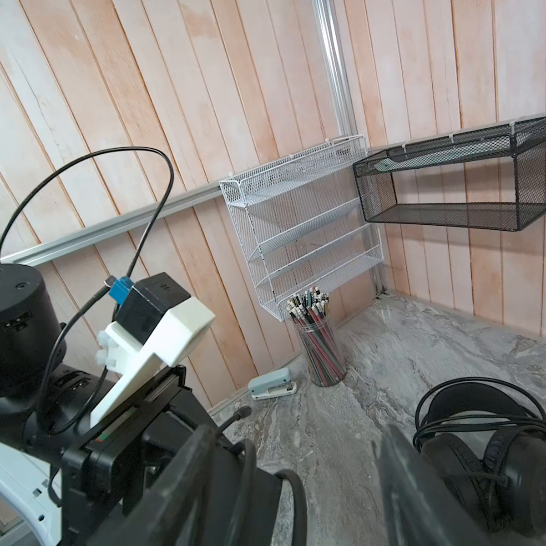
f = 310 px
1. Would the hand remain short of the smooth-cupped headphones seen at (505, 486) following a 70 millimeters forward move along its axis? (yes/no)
yes
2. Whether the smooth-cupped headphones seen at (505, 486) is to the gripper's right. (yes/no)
yes
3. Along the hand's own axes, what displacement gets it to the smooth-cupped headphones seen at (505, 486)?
229 millimeters right; 255 millimeters down; 129 millimeters forward
